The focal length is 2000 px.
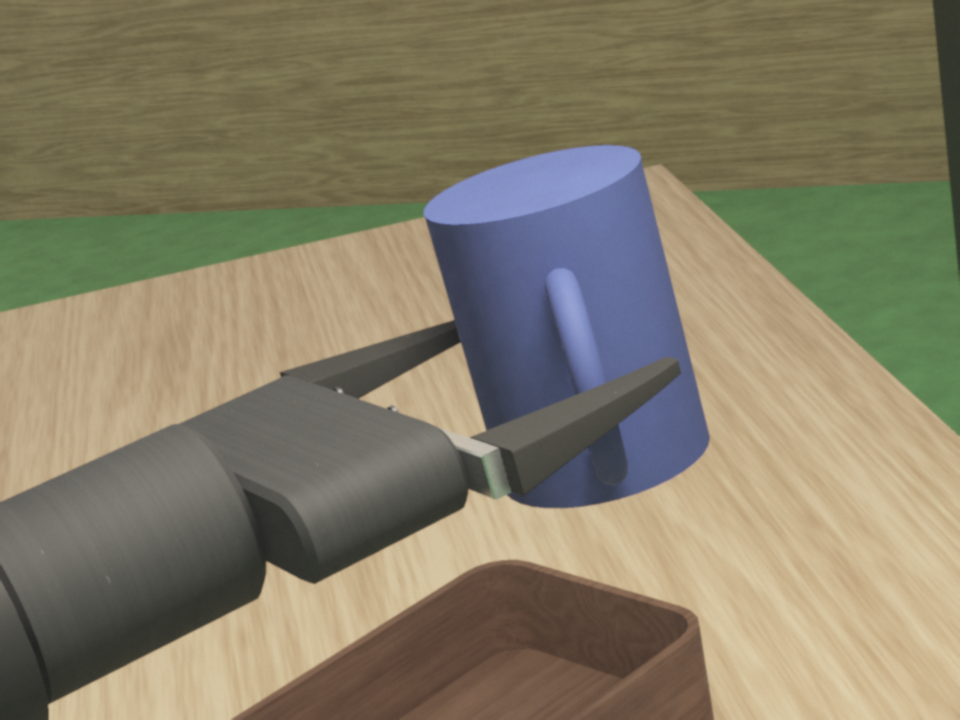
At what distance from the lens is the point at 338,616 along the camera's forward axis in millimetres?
1121

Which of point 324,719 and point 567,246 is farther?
point 324,719

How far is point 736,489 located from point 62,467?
19.53 inches

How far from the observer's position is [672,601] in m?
1.069

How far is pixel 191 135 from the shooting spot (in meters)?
4.208

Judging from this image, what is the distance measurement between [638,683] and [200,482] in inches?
15.91

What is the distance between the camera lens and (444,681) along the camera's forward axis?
40.17 inches

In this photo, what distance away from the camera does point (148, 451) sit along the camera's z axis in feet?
1.802

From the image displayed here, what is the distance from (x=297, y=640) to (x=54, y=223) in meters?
3.435

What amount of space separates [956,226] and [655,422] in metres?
1.358

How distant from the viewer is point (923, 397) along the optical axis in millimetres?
2742

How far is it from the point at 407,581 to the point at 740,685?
24.0cm

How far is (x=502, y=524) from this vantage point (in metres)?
1.193

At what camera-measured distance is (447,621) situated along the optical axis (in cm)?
101.6

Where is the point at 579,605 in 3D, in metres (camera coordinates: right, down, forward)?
(0.050, 0.123, 1.001)

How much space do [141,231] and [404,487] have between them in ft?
12.332

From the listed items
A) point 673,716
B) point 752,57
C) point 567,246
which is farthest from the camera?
point 752,57

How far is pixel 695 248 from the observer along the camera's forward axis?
1.596m

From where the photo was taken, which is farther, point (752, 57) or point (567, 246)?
point (752, 57)

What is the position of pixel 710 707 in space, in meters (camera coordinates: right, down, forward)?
(0.109, 0.165, 0.947)

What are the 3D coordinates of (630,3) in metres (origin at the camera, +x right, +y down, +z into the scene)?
(0.278, -0.659, 3.694)

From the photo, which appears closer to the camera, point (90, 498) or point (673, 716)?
point (90, 498)

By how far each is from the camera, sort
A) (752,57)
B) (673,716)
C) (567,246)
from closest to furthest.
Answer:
1. (567,246)
2. (673,716)
3. (752,57)
